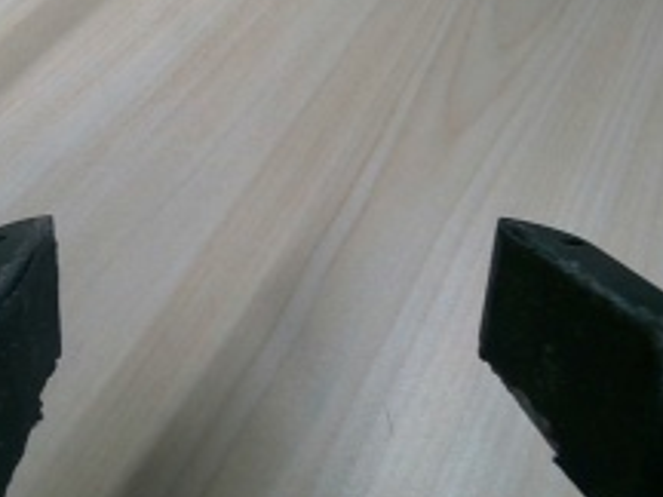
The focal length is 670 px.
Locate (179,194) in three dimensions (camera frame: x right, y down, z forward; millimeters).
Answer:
(-36, -13, 155)

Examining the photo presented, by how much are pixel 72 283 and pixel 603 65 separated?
0.176 metres

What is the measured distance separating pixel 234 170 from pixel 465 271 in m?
0.063

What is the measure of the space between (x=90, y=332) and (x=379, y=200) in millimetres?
79

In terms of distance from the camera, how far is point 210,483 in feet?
0.437

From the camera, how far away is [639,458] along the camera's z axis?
7.5 cm

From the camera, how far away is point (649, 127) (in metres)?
0.218

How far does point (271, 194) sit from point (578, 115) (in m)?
0.102

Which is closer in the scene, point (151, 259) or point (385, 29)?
point (151, 259)

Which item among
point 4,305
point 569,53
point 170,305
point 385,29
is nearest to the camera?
point 4,305

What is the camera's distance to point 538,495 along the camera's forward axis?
158 millimetres

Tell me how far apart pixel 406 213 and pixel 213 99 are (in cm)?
5.7

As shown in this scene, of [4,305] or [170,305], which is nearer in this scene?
[4,305]

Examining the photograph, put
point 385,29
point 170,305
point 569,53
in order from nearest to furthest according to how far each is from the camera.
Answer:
point 170,305, point 385,29, point 569,53

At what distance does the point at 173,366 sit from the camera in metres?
0.139

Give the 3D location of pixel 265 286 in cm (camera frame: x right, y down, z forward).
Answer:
(-1.6, 0.9, 15.4)

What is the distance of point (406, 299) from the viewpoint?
0.542 ft

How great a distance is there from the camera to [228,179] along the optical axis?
0.527 ft

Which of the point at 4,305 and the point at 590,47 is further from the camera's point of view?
the point at 590,47

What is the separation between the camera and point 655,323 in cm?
7.4

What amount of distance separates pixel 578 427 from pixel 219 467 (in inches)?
2.98

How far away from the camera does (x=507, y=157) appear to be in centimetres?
19.4

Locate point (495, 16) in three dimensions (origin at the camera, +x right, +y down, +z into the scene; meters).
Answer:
(0.050, -0.072, 0.216)
